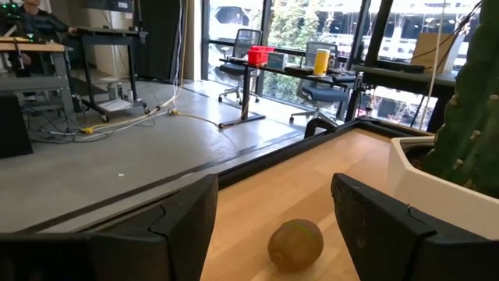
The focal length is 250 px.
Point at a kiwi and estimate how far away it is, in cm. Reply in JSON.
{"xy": [297, 243], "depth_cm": 26.2}
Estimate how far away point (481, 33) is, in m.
0.207
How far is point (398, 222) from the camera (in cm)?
6.5
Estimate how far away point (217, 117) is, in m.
3.208
